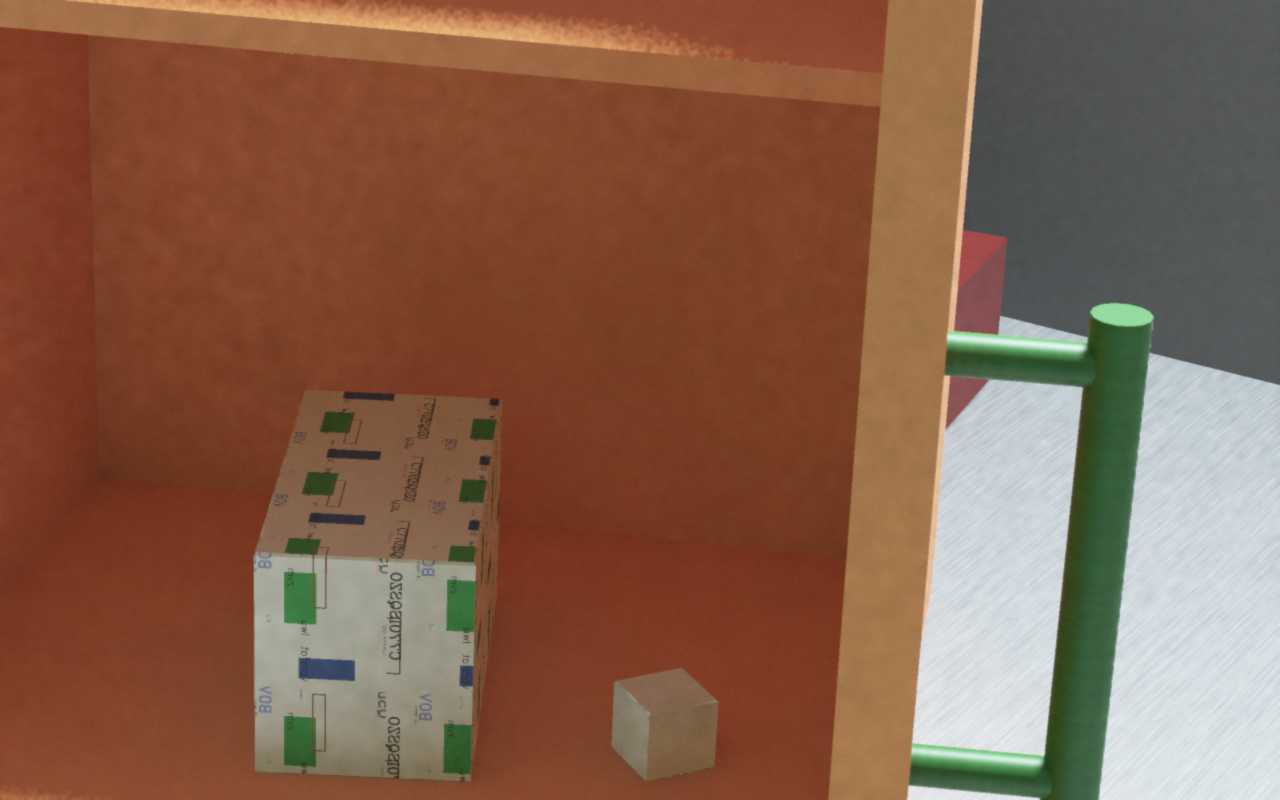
Please tell me the depth of the box at (378,587) as seen from the camera. Answer: That's 98.5 centimetres.
Depth of the spot at (114,259) from the viewer? Answer: About 118.0 centimetres from the camera.
How far is the cube at (664,724) away from the spot at (969,398)? Answer: Close to 37.0 centimetres.
Need to know how much deeper the spot at (969,398) is than the cube at (664,724). Answer: Approximately 32.9 centimetres.
Which of these two is further from the camera: the spot at (1005,545), the spot at (891,191)? Answer: The farther one is the spot at (1005,545).
What's the as-the-crow-flies distance from the box at (378,587) to the spot at (269,472)? Answer: Around 22.7 centimetres, point to point.
